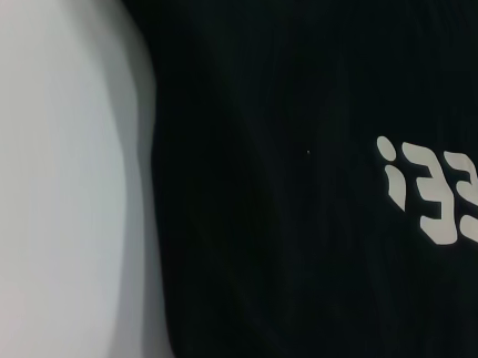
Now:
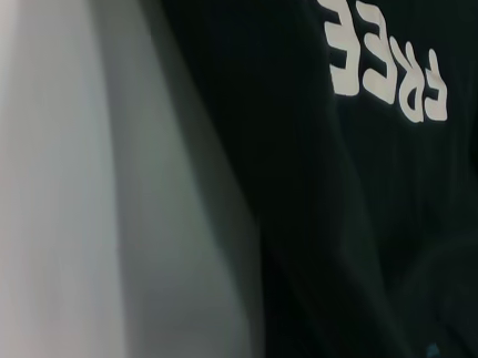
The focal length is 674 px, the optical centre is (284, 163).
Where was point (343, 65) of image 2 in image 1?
[438, 216]
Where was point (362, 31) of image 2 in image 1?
[453, 180]
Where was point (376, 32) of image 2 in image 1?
[467, 179]
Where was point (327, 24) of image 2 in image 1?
[419, 179]
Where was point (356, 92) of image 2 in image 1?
[454, 240]
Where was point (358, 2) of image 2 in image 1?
[446, 153]
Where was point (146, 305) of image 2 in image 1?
out of view
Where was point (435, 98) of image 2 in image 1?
out of view
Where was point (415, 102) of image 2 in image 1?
out of view
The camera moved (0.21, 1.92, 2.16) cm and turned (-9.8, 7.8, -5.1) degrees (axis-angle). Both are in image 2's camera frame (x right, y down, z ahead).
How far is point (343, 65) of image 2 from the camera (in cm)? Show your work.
Same point in image 1: (438, 216)
Lens distortion: small
Corrected for the turn = (438, 216) rotated by (9.8, -7.8, 5.1) degrees = (344, 110)
Disparity in y = 110 - 65 = 45 px
Pixels from centre = 110 - 163 = -53 px
Depth = (focal length * move down - pixels from centre * move ahead) / disparity = (674 * 1.92 - (-53) * 2.16) / 45 = (1294.08 - (-114.48)) / 45 = 1408.56 / 45 = 31.3 cm
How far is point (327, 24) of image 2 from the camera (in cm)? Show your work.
Same point in image 1: (419, 179)
Lens distortion: small
Corrected for the turn = (419, 179) rotated by (9.8, -7.8, 5.1) degrees = (329, 72)
Disparity in y = 72 - 24 = 48 px
Pixels from centre = 72 - 163 = -91 px
Depth = (focal length * move down - pixels from centre * move ahead) / disparity = (674 * 1.92 - (-91) * 2.16) / 48 = (1294.08 - (-196.56)) / 48 = 1490.64 / 48 = 31.1 cm
